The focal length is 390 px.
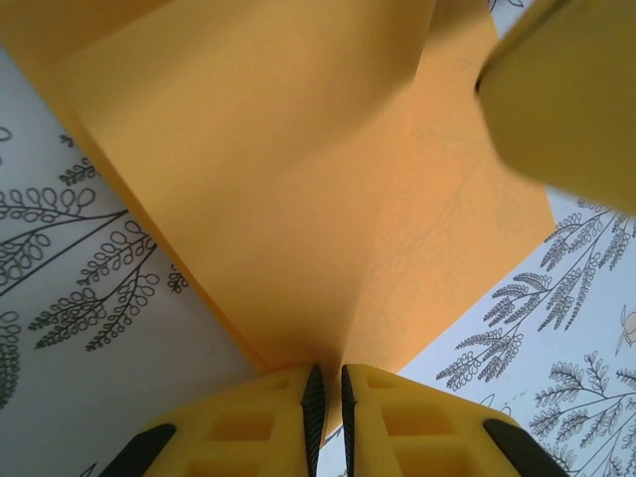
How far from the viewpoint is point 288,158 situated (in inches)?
3.18

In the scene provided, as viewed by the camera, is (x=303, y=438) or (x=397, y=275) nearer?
(x=303, y=438)

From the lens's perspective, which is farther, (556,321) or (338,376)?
(556,321)

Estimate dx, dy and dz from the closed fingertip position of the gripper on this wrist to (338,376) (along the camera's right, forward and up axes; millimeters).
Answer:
(2, 1, 1)

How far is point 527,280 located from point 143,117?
0.373 feet

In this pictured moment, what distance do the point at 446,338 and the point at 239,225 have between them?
68 millimetres

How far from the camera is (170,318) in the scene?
0.254ft

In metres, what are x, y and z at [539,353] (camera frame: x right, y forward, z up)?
(0.072, 0.127, -0.038)

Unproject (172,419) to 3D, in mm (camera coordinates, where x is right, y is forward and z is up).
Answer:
(-25, 65, -31)

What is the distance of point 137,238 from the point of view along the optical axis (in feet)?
0.239

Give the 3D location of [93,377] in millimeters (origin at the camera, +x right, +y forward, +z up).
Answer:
(-44, 73, -26)

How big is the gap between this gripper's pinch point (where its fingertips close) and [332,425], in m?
0.013

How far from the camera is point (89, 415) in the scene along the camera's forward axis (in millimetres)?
74

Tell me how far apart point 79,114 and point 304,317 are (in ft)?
0.192

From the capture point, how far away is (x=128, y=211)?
71mm

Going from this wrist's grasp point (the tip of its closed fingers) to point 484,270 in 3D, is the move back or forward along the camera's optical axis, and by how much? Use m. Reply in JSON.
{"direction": "forward", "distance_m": 0.017}

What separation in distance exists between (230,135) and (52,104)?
1.16 inches

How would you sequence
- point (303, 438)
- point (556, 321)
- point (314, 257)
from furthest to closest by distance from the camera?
1. point (556, 321)
2. point (314, 257)
3. point (303, 438)

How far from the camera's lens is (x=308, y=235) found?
86 millimetres

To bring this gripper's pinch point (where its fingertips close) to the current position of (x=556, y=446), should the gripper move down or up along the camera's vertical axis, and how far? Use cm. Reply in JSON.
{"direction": "down", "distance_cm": 4.2}

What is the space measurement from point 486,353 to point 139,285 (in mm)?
99

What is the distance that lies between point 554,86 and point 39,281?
3.26 inches

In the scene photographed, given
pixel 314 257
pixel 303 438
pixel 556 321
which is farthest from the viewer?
pixel 556 321

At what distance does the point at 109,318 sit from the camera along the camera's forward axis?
0.073 metres

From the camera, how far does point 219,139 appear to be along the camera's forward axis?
74 millimetres

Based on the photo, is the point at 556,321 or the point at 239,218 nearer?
the point at 239,218

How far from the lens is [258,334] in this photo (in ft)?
0.276
